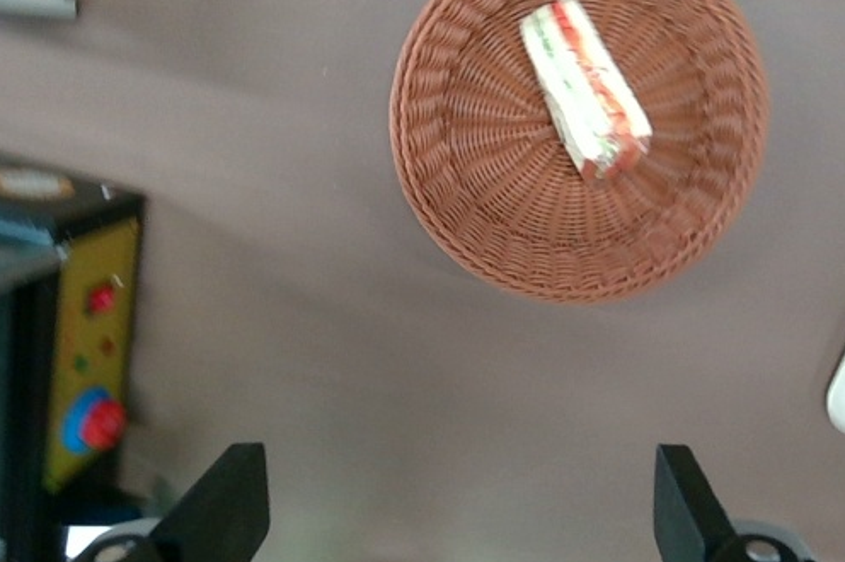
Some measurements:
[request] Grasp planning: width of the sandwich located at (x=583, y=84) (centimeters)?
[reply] 5.6
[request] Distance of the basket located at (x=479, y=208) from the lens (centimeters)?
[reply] 57.8
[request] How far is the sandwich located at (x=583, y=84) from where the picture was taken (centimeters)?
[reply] 47.0
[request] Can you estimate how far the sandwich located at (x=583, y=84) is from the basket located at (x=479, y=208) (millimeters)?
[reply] 158
